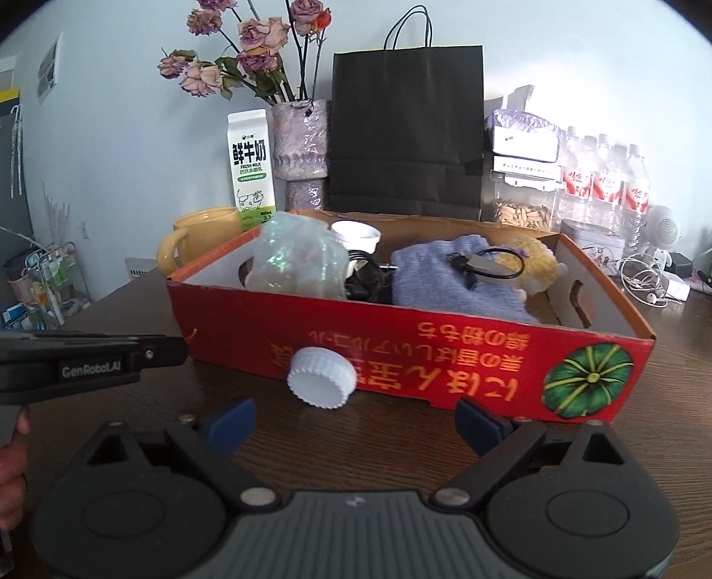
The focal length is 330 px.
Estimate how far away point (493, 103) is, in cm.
45.7
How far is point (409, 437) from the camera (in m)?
0.18
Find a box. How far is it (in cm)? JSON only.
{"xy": [438, 358], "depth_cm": 17.8}
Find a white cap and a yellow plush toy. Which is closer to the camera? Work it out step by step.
White cap: at (322, 377), depth ≈ 18.3 cm
Yellow plush toy: at (542, 270), depth ≈ 26.2 cm
Depths: 18.3 < 26.2
Answer: white cap
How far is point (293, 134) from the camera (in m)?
0.50
